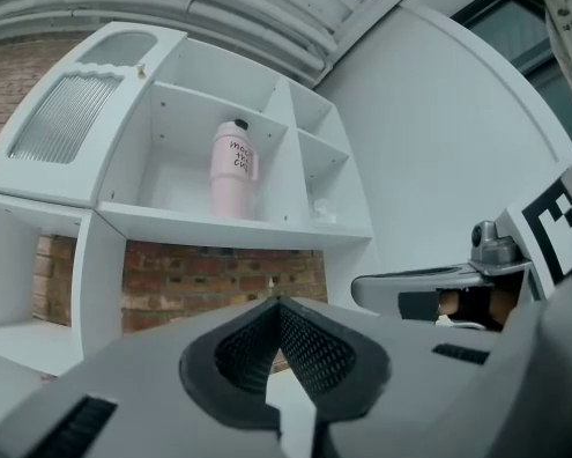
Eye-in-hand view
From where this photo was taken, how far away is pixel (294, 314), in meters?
0.092 meters.
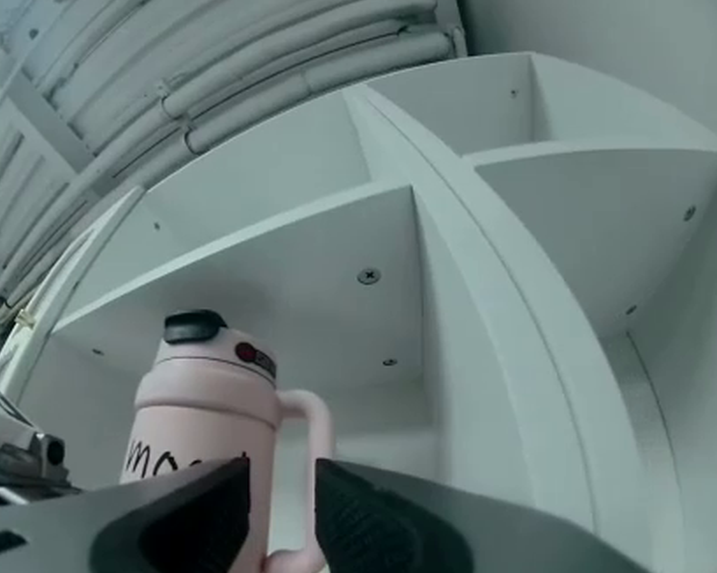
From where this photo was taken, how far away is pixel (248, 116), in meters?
0.876 meters.
